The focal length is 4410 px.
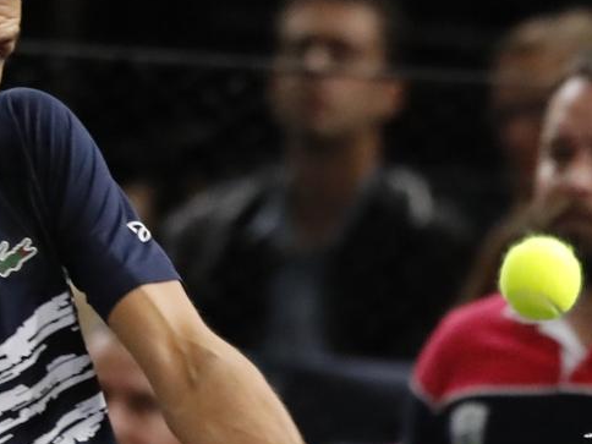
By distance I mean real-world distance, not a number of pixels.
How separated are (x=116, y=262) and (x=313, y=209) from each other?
13.2 feet

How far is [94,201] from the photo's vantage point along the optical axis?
5964 millimetres

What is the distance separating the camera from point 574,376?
7.72m

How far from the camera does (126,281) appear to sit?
5.93 metres

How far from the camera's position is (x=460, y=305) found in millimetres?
9243

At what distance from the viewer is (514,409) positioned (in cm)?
778

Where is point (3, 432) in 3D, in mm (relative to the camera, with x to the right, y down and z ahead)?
(-382, 275, 5748)

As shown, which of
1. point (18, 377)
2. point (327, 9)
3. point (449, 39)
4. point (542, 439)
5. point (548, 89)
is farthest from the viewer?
point (449, 39)

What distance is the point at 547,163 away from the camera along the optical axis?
26.7ft

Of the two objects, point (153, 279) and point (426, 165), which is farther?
point (426, 165)

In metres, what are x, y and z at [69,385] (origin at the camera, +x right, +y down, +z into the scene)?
(-0.30, 0.22, 5.85)

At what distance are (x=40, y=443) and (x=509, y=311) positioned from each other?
7.37 ft

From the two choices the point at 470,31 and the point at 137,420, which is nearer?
the point at 137,420

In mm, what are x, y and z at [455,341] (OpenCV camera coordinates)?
(291, 218, 8031)

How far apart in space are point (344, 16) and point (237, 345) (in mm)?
1554

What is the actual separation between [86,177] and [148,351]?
265 millimetres

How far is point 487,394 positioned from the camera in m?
7.84

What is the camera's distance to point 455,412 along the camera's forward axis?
790 cm

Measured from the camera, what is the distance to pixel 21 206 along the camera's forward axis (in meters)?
5.94

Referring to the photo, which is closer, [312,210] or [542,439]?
[542,439]

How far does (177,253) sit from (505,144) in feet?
2.54

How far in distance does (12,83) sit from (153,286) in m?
3.23

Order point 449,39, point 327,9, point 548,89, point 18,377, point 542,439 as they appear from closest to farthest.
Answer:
point 18,377, point 542,439, point 548,89, point 327,9, point 449,39
